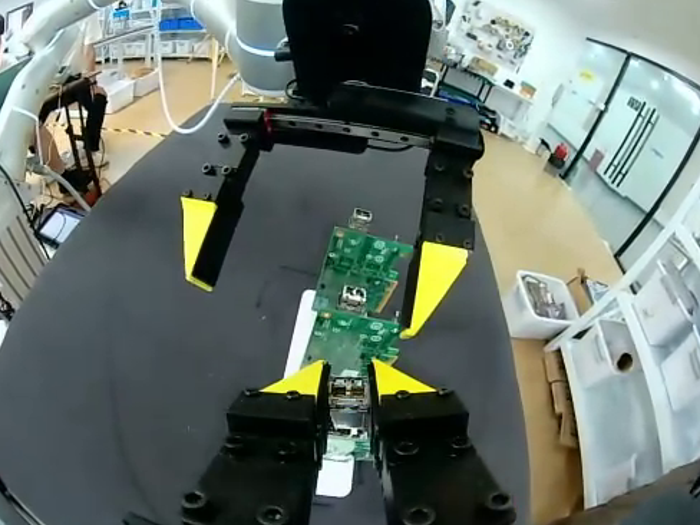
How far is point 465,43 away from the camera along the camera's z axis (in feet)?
9.540

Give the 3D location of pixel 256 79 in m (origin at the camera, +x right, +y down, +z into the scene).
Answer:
(-0.109, -0.207, 0.288)

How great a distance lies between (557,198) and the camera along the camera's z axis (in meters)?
2.671

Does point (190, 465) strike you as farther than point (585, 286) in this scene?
No

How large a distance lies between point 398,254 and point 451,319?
7.48 inches

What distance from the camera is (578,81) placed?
2.832 metres

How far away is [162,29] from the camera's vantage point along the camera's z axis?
8.477 feet

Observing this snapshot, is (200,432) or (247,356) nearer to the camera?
(200,432)

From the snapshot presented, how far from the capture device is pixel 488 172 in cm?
249.2

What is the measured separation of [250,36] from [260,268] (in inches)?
10.80

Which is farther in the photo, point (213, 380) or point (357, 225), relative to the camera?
point (213, 380)

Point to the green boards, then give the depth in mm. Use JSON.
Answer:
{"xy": [367, 263], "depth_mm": 257}

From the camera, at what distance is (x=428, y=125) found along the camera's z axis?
0.131m

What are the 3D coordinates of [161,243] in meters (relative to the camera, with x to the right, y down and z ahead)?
(-0.256, -0.024, 0.354)

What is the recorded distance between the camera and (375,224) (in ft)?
1.577

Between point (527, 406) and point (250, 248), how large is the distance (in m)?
1.391

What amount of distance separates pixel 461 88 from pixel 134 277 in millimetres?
4033

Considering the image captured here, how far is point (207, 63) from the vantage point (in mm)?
3039
